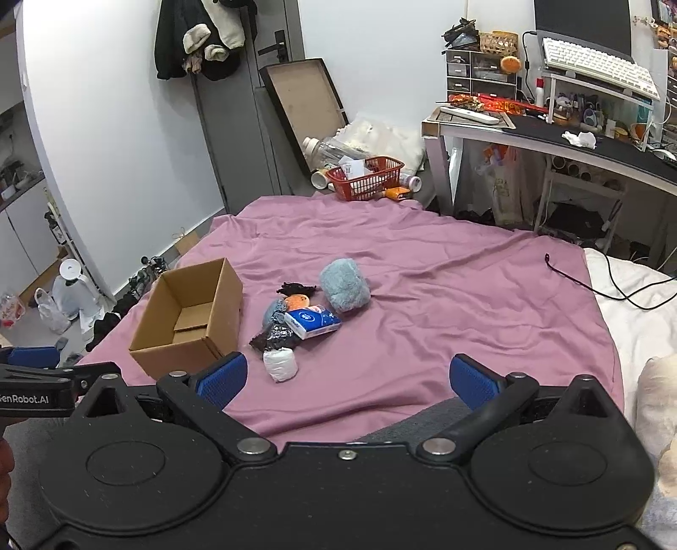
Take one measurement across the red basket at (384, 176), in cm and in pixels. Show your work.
True size ≈ 19.6 cm
Edge pixels: (334, 188), (400, 170)
Size in the image = √((400 − 334)² + (188 − 170)²) = 68 px
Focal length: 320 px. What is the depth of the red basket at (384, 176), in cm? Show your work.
Distance from the camera = focal length × true size / size in the image = 320 × 19.6 / 68 = 92.2 cm
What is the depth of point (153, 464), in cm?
4.3
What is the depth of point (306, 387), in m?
0.414
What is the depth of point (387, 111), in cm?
109.9
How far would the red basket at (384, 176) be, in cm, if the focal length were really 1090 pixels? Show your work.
Distance from the camera = focal length × true size / size in the image = 1090 × 19.6 / 68 = 314.2 cm
